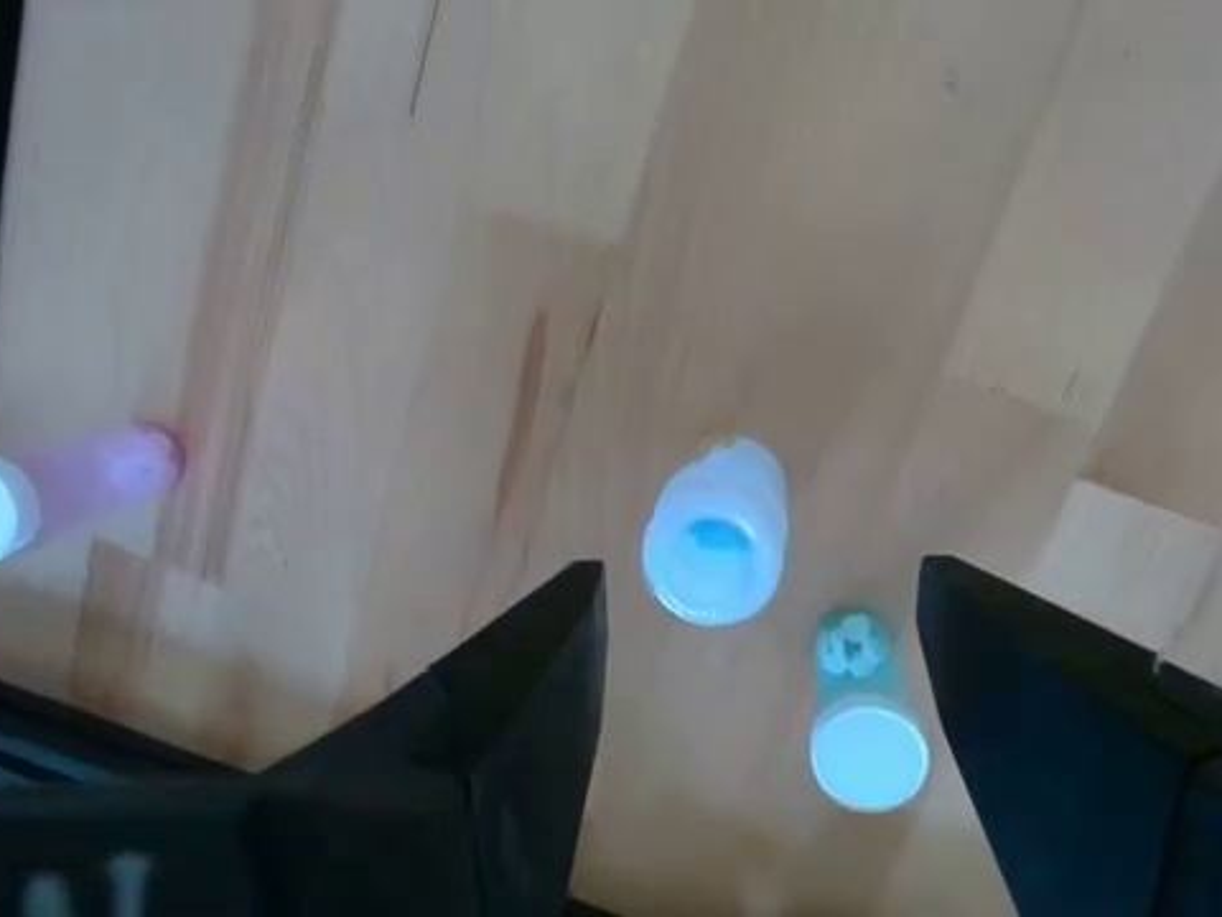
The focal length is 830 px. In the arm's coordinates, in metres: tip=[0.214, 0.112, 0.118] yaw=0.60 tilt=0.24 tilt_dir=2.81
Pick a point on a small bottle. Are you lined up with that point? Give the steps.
Small bottle: pixel (866, 742)
Going straight down, the gripper lands at: (795, 437)
Error right in the picture ~ 0.019 m
Error up in the picture ~ -0.059 m
Picture right, in the arm's axes = (cos(yaw), sin(yaw)) = (cos(0.60), sin(0.60)) = (0.825, 0.565)
Picture up, in the arm's axes = (-sin(yaw), cos(yaw)) = (-0.565, 0.825)
Move = error right * picture right + error up * picture up = 0.019 * (0.825, 0.565) + (-0.059) * (-0.565, 0.825) = (0.049, -0.038) m
Target = tip + move = (0.214, 0.112) + (0.049, -0.038) = (0.263, 0.074) m
Length of the move = sqrt(0.049**2 + (-0.038)**2) = 0.062 m
Lined up (within 0.02 m)? 0.062 >= 0.02, so no
